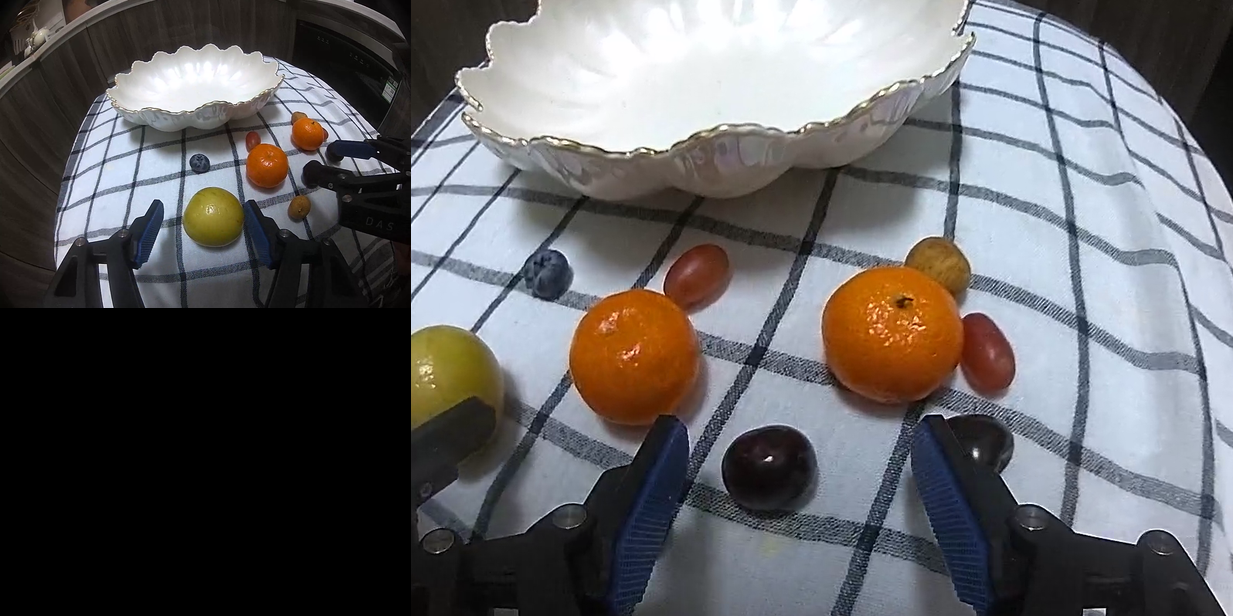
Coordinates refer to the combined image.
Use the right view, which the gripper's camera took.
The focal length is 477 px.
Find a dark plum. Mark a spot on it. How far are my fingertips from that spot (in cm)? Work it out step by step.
Where the fingertips would meet: pixel (803, 427), depth ≈ 12.9 cm
Dark plum: pixel (770, 466), depth ≈ 12.8 cm
Forward = object depth - fingertip depth = 12.8 - 12.9 = -0.1 cm
Right of the fingertips ≈ -0.9 cm
Down from the fingertips ≈ 1.2 cm
Straight-line distance = √(forward² + right² + down²) = √((-0.1)² + (-0.9)² + 1.2²) = 1.5 cm
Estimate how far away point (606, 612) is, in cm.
5.6
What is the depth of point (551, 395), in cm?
16.3
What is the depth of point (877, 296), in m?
0.146
